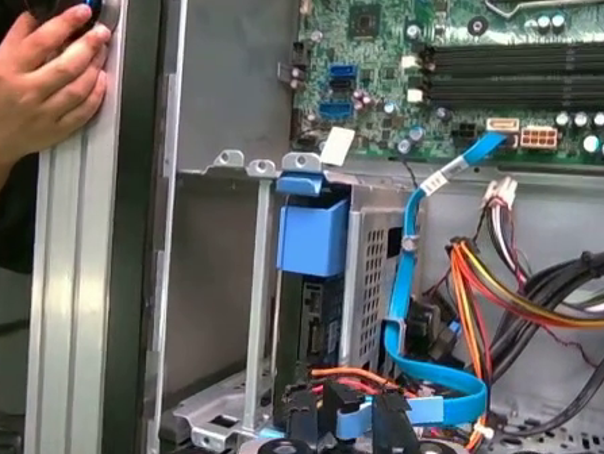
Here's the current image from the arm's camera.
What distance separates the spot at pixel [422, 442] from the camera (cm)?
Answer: Looks like 12.1 centimeters.
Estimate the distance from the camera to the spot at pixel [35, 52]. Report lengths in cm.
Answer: Close to 42.4 centimeters.
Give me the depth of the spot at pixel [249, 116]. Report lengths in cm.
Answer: Around 33.0 centimeters.
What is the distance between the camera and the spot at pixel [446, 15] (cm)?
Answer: It's roughly 32.7 centimeters from the lens.
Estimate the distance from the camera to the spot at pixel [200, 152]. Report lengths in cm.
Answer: Roughly 28.6 centimeters.
